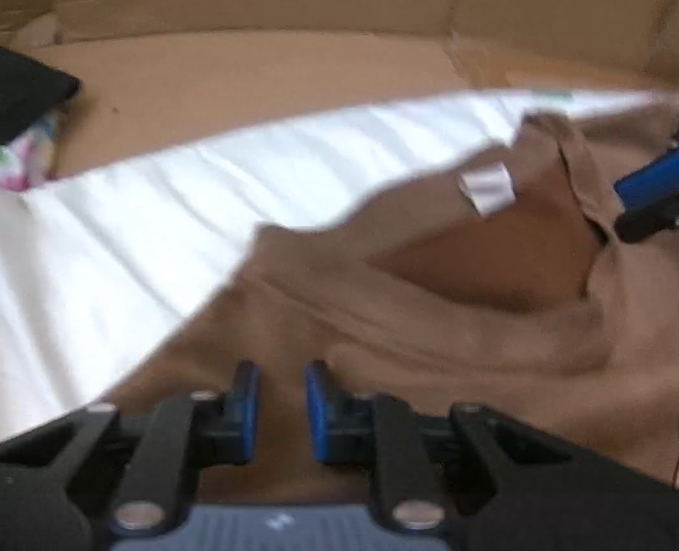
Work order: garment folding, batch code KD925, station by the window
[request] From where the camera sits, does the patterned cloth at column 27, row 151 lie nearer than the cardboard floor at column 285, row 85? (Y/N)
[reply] Y
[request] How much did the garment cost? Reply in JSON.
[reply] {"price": null, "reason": "The photo doesn't show what it cost."}
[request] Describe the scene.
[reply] A brown garment lies spread over a white surface, with cardboard behind it. A black gripper with blue-tipped fingers is in the foreground, and part of another blue and black device shows at the right edge. At the left edge are a dark item and something with a colorful pattern.
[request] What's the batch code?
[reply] KD925
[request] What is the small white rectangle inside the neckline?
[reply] It is a label sewn into the garment.
